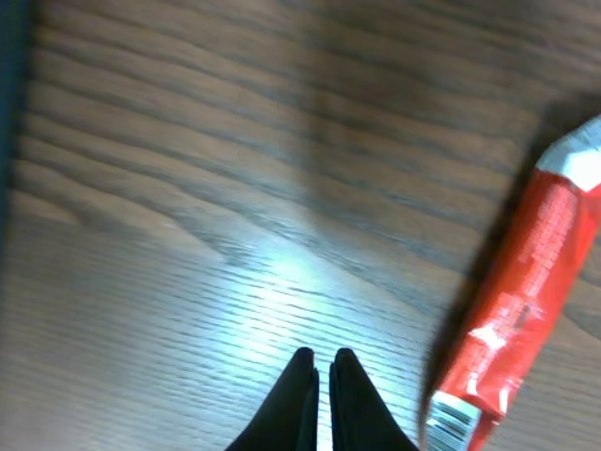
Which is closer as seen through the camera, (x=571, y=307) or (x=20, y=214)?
(x=571, y=307)

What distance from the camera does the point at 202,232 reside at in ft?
0.531

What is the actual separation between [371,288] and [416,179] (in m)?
0.045

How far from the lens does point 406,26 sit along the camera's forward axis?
136 mm

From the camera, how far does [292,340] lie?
0.166 meters

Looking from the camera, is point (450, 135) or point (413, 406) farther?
point (413, 406)

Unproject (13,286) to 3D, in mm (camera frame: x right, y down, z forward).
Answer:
(-123, 26, 178)

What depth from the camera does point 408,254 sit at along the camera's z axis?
0.152 meters

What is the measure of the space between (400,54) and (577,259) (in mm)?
91

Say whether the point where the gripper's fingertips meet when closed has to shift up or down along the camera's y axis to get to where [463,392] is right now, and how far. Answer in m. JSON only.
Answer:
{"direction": "down", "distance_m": 0.027}

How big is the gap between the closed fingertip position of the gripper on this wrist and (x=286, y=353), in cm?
7.6

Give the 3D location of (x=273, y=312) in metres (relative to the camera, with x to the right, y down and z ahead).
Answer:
(-0.011, 0.035, 0.165)

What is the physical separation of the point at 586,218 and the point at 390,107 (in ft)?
0.245

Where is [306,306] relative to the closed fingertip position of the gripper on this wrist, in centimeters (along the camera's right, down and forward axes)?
(-0.1, -0.2, 6.7)

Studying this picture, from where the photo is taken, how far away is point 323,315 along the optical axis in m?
0.162

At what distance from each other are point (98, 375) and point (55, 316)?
32mm

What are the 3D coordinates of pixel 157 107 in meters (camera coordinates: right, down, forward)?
(-0.053, -0.044, 0.154)

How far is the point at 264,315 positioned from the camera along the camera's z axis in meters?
0.166

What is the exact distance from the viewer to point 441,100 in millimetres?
139

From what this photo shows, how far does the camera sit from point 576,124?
0.441ft

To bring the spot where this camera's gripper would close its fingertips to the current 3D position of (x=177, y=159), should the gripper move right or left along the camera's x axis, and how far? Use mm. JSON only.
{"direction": "left", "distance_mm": 50}

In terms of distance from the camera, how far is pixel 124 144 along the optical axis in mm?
158

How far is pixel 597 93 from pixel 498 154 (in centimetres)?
3.7

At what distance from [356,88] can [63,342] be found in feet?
0.536
